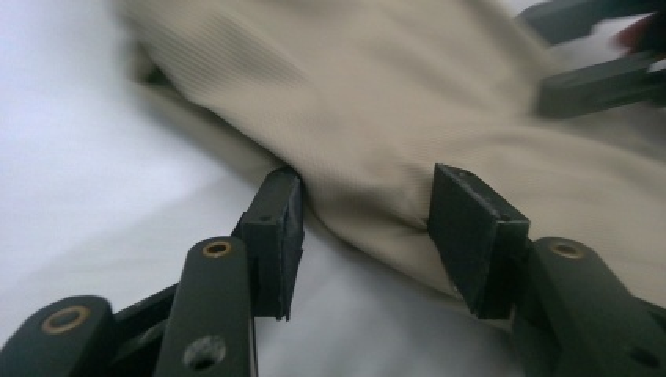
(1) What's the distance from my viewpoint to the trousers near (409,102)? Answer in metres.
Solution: 0.13
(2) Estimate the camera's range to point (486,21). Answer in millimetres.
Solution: 167
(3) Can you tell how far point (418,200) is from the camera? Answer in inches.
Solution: 4
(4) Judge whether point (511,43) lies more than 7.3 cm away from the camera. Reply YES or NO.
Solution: YES
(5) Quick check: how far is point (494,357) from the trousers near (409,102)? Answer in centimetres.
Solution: 9
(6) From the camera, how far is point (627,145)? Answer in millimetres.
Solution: 177
